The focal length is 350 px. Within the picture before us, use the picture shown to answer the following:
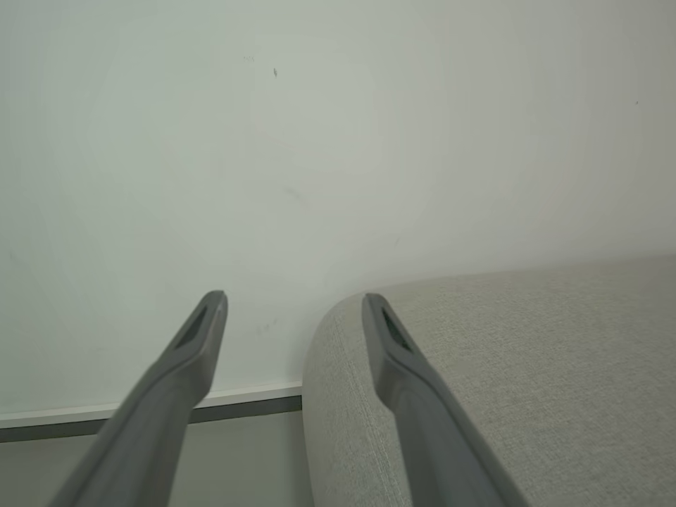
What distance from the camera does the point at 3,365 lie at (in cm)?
50.1

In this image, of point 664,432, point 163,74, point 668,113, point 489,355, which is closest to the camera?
point 664,432

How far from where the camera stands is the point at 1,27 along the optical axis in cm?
35.6

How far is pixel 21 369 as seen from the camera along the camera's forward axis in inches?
20.14

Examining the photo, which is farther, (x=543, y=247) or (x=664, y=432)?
(x=543, y=247)

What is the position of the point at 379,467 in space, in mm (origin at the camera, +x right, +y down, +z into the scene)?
(31, 157, 241)

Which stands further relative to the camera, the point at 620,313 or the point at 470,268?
the point at 470,268

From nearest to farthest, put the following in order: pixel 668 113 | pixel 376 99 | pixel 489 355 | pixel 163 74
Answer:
pixel 489 355 → pixel 163 74 → pixel 376 99 → pixel 668 113

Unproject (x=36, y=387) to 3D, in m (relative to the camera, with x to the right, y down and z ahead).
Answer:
(-0.544, 0.241, 0.532)

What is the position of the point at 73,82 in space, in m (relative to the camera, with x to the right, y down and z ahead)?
(-0.326, -0.213, 0.395)

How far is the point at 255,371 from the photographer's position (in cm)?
62.3

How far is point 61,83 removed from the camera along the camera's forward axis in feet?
1.29

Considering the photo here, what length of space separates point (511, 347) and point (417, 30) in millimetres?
403

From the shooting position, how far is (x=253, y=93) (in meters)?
0.45

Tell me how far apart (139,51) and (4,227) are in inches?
12.33

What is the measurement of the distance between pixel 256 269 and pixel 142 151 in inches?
9.14

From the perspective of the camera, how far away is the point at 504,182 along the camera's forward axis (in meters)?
0.58

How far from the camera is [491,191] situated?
58.1cm

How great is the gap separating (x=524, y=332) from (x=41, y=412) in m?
0.79

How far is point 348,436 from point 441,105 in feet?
1.47

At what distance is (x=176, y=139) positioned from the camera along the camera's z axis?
17.59 inches

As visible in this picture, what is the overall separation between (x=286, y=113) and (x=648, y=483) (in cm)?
49.0

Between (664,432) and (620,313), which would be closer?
(664,432)
